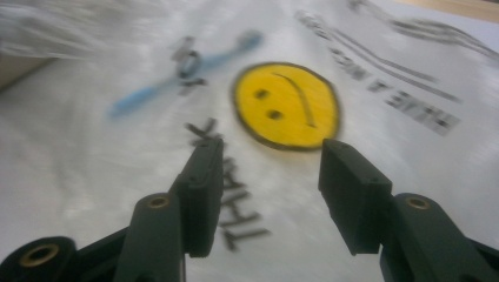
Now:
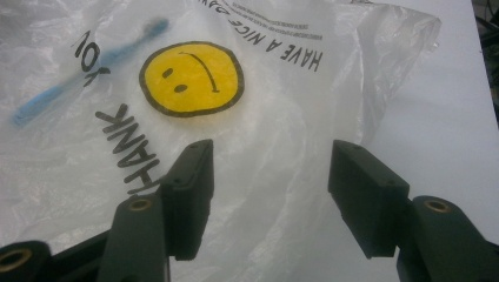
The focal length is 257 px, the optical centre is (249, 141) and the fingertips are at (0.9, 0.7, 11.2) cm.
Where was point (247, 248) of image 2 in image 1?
out of view
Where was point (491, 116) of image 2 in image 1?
out of view
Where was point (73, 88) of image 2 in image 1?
[167, 94]
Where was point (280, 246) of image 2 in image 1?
out of view
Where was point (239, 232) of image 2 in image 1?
out of view
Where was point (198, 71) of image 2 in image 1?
[293, 98]
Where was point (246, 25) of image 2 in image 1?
[348, 56]
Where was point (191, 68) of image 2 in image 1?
[285, 94]
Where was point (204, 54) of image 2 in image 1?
[300, 80]
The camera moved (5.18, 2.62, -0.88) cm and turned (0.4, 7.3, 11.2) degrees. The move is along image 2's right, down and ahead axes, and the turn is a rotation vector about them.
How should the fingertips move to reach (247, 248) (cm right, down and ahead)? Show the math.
Same point in image 1: out of view, so can't triangulate
Estimated depth: about 16.3 cm
Right of the camera = (x - centre x) * depth / focal length = (247 - 249) * 16.3 / 257 = -0.1 cm
Down from the camera = (y - centre y) * depth / focal length = (248 - 141) * 16.3 / 257 = 6.8 cm
From the fingertips = (right, down, depth) - fingertips = (-0.1, 6.8, 16.3) - (0.9, 0.7, 11.2) = (-1.0, 6.1, 5.1) cm
Between the fingers? no
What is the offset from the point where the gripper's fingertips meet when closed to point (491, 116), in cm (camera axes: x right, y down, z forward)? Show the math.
Same point in image 1: out of view, so can't triangulate
Estimated depth: about 20.7 cm
Right of the camera: about 19.7 cm
Down from the camera: about -2.0 cm
From the fingertips = (right, down, depth) - fingertips = (19.7, -2.0, 20.7) - (0.9, 0.7, 11.2) = (18.8, -2.7, 9.5) cm
Between the fingers? no
